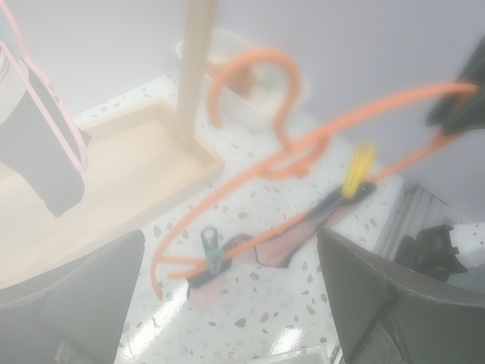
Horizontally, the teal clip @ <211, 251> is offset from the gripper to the left.
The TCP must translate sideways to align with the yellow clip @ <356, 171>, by 11.5 centimeters to the right.
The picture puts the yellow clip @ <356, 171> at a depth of 28.5 centimeters.
